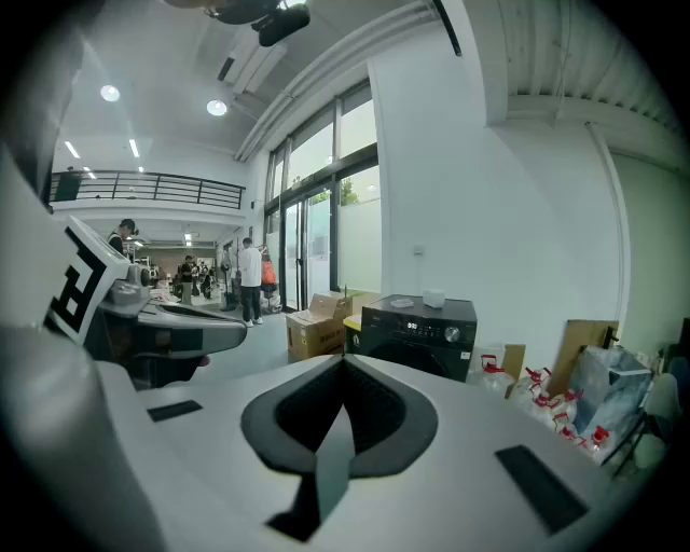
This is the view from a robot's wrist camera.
What distance separates the spot at (389, 189) from the camera? Answer in m. Reply in plain English.
The depth of the spot at (389, 189) is 1.59 m.
Find the distance between the spot at (317, 146) and the camera. Answer in m. Reply in plain English.
Measured from the camera, the spot at (317, 146) is 2.81 m away.
When you look at this photo, can you tell me which of the two, the spot at (360, 234) or the spot at (293, 155), is positioned farther away from the camera that took it? Reply in plain English.
Looking at the spot at (360, 234) and the spot at (293, 155), the one further back is the spot at (293, 155).
Tell me the distance from the viewpoint to the spot at (464, 261). Answer in m. Reply in plain English.
As far as I can tell, the spot at (464, 261) is 1.19 m from the camera.
How far away does the spot at (352, 177) sit from the point where this was shot? Answer in m. Reply in plain English.
The spot at (352, 177) sits 2.32 m from the camera.
Find out if the spot at (225, 243) is farther than 10 m from the camera
Answer yes or no.
no
Quick check: how far is the spot at (225, 243) from the spot at (352, 177)? Answer in m. Reply in plain English.
From the spot at (225, 243) to the spot at (352, 177) it is 4.89 m.
